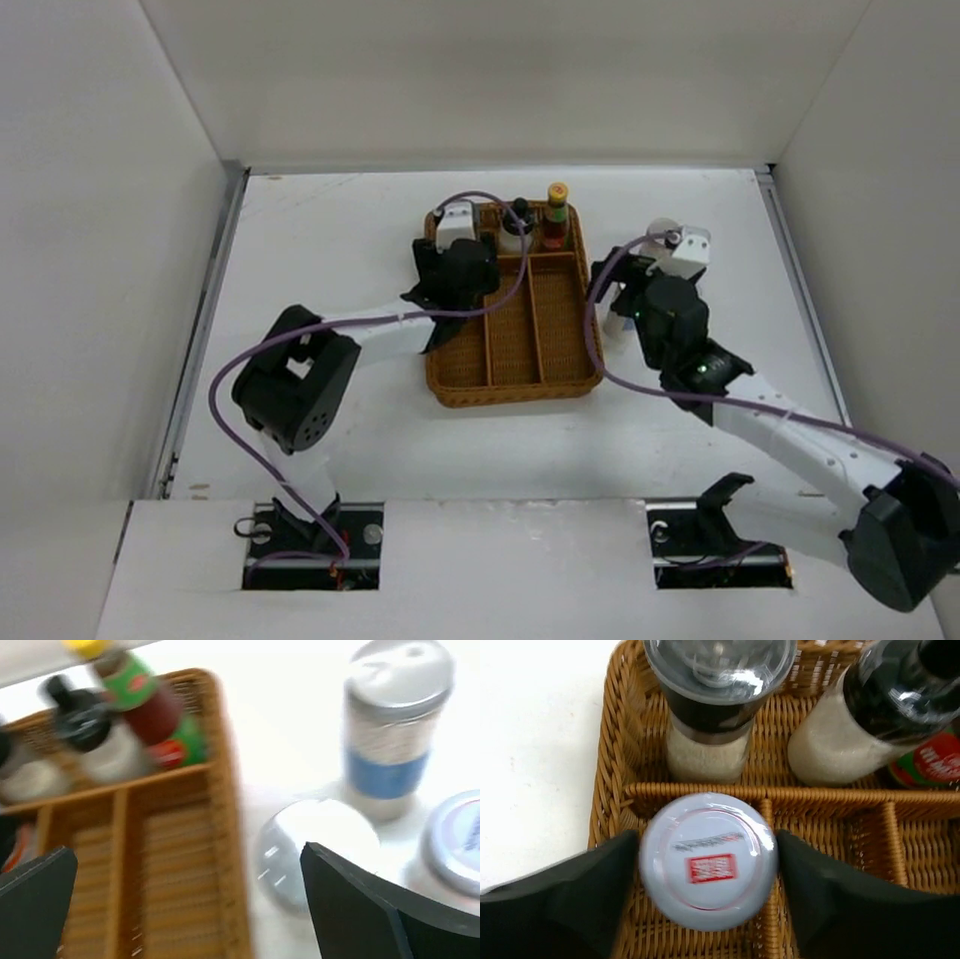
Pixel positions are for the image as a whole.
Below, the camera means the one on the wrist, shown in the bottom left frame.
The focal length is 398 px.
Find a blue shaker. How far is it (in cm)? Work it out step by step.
Position in the image: (392, 723)
Edges: (343, 707), (431, 737)
Span in the image = sqrt((431 - 343)**2 + (737 - 707)**2) = 93 px
True span ~ 5.5 cm
Depth = focal length * true span / span in the image = 398 * 5.5 / 93 = 23.5 cm
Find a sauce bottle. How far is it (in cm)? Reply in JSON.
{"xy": [141, 694], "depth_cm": 29.6}
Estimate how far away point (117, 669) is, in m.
0.276
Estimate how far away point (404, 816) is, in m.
0.334
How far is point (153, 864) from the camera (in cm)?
37.6
